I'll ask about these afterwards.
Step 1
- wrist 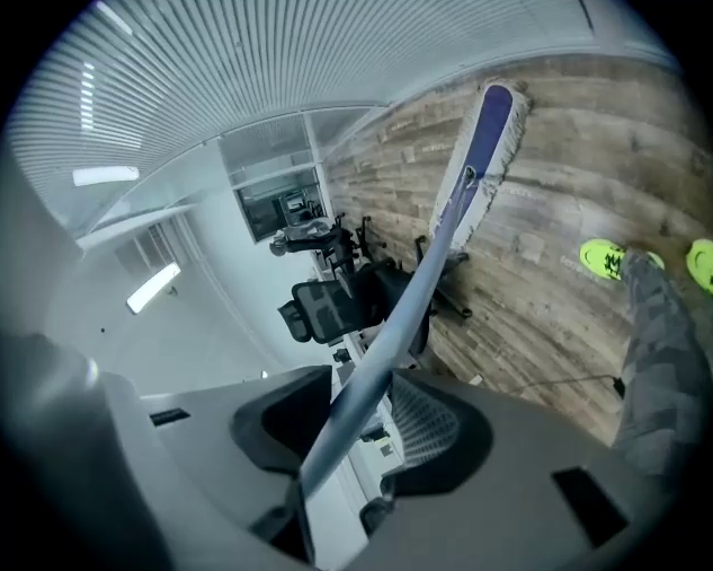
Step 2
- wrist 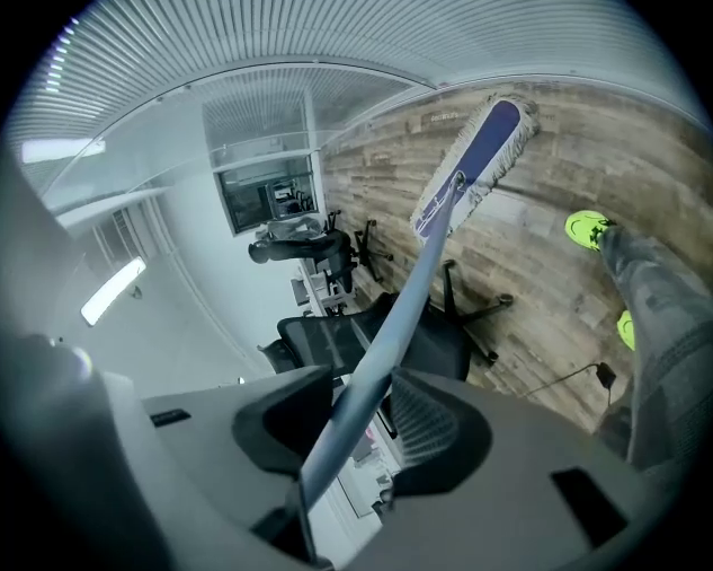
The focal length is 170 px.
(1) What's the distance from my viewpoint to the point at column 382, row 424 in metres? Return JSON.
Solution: {"result_m": 1.07}
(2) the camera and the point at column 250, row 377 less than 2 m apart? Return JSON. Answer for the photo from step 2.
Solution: {"result": false}
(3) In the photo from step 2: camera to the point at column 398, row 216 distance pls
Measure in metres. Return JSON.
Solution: {"result_m": 1.34}
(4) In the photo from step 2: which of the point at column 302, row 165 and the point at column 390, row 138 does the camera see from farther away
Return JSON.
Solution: {"result": "point at column 302, row 165"}
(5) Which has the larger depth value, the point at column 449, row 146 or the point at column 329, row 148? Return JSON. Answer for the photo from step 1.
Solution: {"result": "point at column 329, row 148"}
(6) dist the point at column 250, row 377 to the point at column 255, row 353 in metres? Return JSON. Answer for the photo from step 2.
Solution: {"result_m": 0.73}
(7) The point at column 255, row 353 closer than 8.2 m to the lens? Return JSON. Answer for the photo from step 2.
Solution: {"result": true}
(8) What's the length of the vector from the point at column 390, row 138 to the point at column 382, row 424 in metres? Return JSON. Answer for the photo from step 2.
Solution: {"result_m": 2.20}
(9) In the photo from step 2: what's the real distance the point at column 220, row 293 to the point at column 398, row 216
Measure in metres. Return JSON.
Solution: {"result_m": 3.74}
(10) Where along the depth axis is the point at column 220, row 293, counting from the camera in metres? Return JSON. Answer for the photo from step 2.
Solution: {"result_m": 3.07}
